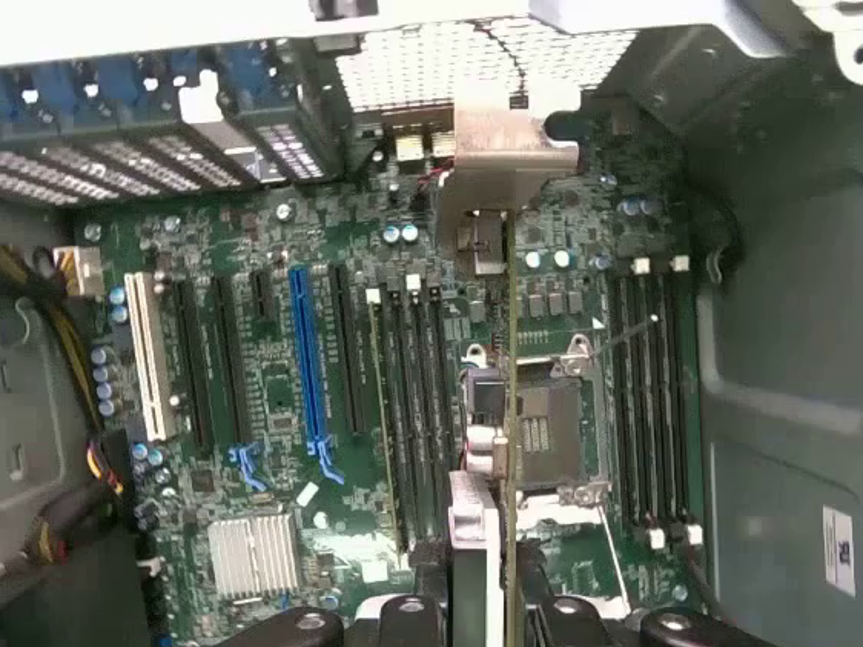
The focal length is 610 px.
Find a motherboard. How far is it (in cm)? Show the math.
Location: (297, 357)
Edge pixels: (107, 421), (694, 352)
Apparent size = sqrt((694 - 107)^2 + (421 - 352)^2) = 591 px
True size: about 31.9 cm
Depth = focal length * true size / apparent size = 610 * 31.9 / 591 = 32.9 cm
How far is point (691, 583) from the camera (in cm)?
33.6
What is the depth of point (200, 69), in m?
0.202
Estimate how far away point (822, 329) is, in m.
0.217
